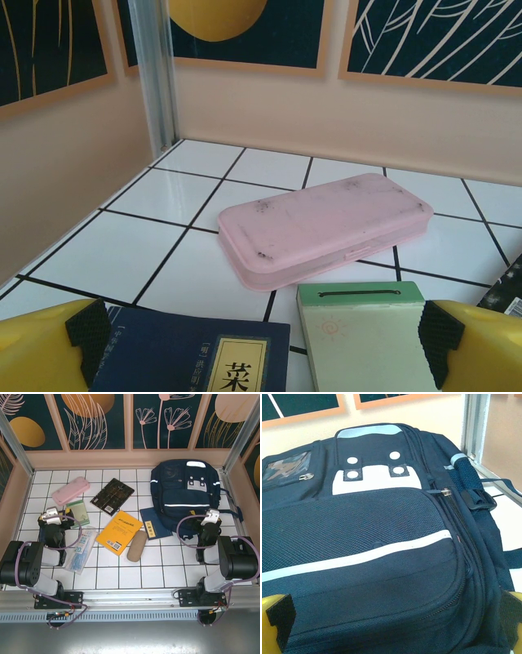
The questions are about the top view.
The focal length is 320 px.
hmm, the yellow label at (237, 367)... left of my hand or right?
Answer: Left
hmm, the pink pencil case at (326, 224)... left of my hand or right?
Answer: Right
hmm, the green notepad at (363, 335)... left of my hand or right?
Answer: Right
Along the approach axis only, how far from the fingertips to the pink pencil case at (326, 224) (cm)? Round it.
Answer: 18 cm
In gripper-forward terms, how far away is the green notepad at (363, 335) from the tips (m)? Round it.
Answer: 0.08 m
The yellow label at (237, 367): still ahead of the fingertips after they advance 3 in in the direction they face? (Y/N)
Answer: N
